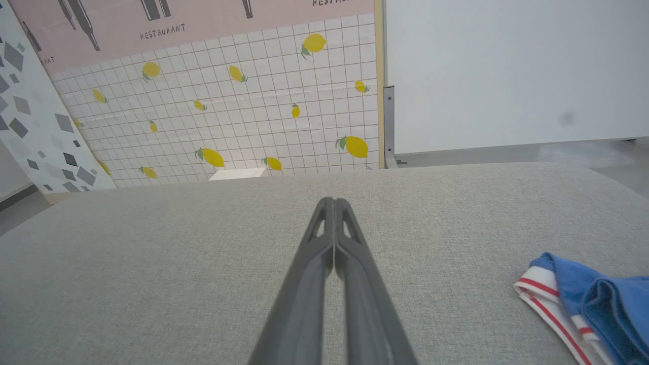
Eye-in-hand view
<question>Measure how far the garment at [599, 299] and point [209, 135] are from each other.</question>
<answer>Somewhere around 108 centimetres.</answer>
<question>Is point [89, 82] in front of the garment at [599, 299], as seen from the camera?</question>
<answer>no</answer>
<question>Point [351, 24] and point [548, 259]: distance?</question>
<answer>About 77 centimetres.</answer>
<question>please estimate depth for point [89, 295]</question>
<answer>Its depth is about 26 centimetres.</answer>
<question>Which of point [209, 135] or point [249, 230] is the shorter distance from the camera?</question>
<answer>Going with point [249, 230].</answer>
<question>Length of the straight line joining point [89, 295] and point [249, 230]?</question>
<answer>approx 18 centimetres</answer>
